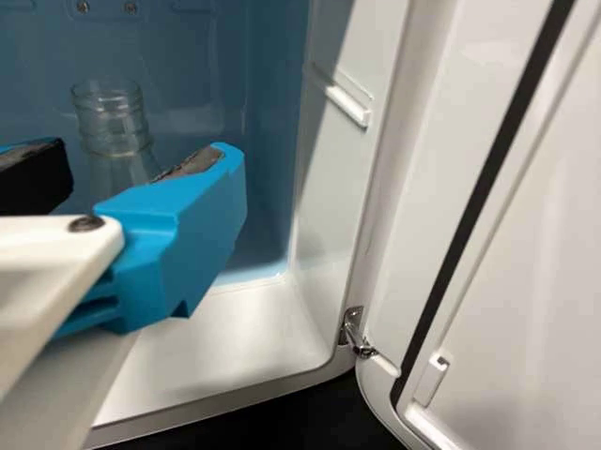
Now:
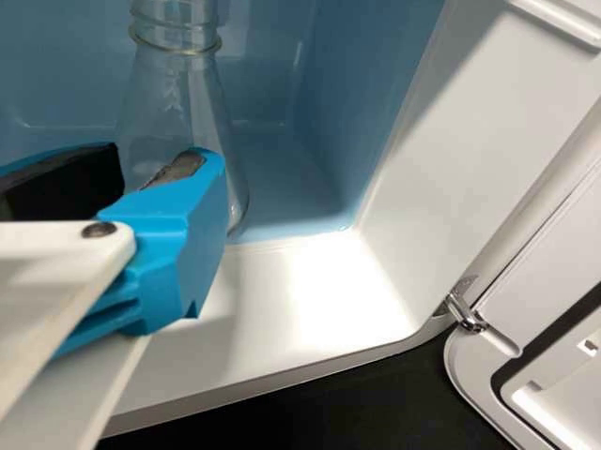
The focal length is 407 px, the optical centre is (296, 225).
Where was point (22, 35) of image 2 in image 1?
[18, 145]
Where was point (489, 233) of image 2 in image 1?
[347, 269]
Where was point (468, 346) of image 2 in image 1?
[367, 371]
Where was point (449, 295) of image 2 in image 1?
[344, 324]
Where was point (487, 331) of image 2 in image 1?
[376, 355]
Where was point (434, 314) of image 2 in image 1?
[338, 342]
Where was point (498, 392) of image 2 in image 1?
[397, 412]
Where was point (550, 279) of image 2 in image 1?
[397, 304]
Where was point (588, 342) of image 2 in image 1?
[440, 358]
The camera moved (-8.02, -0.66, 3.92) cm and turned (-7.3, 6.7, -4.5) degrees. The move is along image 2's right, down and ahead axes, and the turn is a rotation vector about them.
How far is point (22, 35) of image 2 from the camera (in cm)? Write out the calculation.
Same point in image 1: (18, 145)
Lens distortion: small
Without the rotation = (18, 145) rotated by (7.3, -6.7, 4.5) degrees = (-61, 52)
Parallax in x = -61 − 22 = -83 px
Pixels from centre = -61 − 296 = -357 px
Depth = (focal length × move right − pixels from centre × move ahead) / parallax = (407 × (-8.02) − (-357) × 3.92) / (-83) = (-3264.14 − (-1399.44)) / (-83) = -1864.7 / (-83) = 22.5 cm
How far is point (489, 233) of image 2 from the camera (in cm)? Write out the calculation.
Same point in image 1: (347, 269)
Lens distortion: small
Without the rotation = (347, 269) rotated by (7.3, -6.7, 4.5) degrees = (297, 219)
Parallax in x = 297 − 489 = -192 px
Pixels from centre = 297 − 296 = 1 px
Depth = (focal length × move right − pixels from centre × move ahead) / parallax = (407 × (-8.02) − 1 × 3.92) / (-192) = (-3264.14 − 3.92) / (-192) = -3268.06 / (-192) = 17.0 cm
